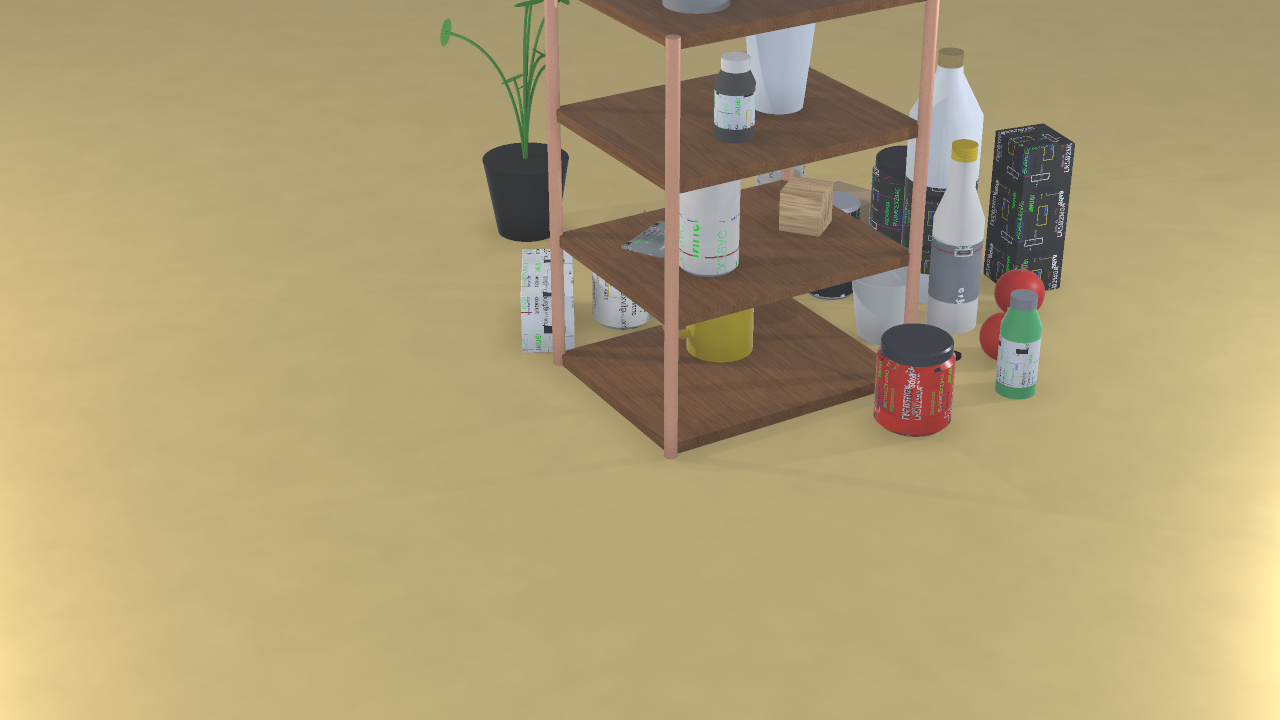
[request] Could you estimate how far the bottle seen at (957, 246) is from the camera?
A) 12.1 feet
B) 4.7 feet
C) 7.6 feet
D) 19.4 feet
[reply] C) 7.6 feet
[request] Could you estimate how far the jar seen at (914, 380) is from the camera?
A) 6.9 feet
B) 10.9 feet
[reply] A) 6.9 feet
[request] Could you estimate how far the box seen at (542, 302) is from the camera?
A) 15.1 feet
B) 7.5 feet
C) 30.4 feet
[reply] B) 7.5 feet
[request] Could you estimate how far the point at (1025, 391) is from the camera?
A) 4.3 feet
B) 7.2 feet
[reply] B) 7.2 feet
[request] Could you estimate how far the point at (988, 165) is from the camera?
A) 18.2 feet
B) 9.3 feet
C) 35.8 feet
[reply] B) 9.3 feet
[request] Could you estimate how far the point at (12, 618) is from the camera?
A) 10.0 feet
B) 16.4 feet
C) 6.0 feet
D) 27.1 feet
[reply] C) 6.0 feet
